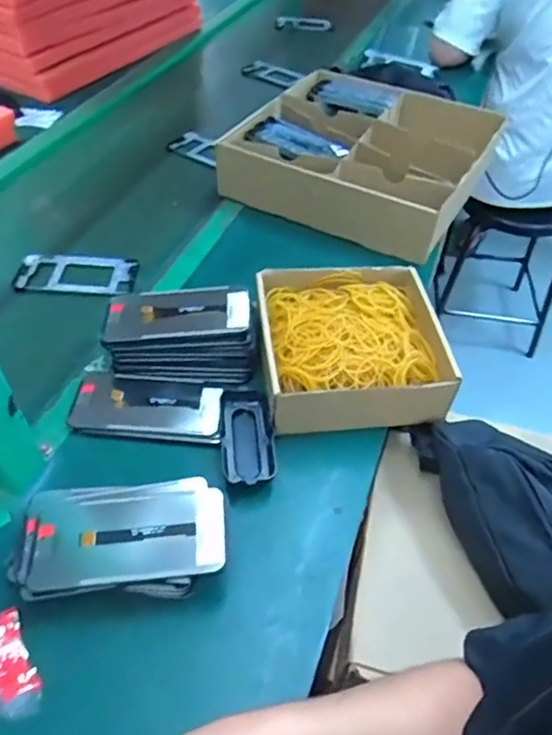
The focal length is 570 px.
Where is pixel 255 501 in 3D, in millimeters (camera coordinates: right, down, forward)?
(-20, 129, 545)

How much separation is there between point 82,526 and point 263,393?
222mm

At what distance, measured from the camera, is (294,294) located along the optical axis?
26.02 inches

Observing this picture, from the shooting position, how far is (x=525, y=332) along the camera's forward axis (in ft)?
5.946

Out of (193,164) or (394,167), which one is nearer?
(394,167)

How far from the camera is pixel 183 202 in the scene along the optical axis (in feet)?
3.142

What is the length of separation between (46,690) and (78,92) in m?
1.121

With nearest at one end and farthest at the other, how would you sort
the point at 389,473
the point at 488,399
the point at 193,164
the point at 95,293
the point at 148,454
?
the point at 148,454 < the point at 389,473 < the point at 95,293 < the point at 193,164 < the point at 488,399

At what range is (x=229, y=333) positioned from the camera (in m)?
0.606

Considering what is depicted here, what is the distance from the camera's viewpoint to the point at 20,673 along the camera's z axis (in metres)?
0.440

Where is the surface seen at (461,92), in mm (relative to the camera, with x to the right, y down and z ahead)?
(454, -673, 1384)

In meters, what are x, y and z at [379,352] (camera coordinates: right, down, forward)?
(0.109, -0.016, 0.597)

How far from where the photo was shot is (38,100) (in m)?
1.127

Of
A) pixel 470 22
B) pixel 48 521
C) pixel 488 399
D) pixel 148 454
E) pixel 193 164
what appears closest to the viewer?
pixel 48 521

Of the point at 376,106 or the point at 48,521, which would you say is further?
the point at 376,106

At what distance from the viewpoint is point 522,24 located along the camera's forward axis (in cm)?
119.7

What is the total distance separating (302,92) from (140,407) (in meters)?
0.699

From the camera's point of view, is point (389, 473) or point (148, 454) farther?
point (389, 473)

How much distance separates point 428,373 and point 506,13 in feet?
3.382

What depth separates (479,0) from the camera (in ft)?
4.034

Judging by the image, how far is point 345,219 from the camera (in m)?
0.836

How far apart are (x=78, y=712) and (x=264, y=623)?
0.518 feet

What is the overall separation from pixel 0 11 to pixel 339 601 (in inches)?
43.80
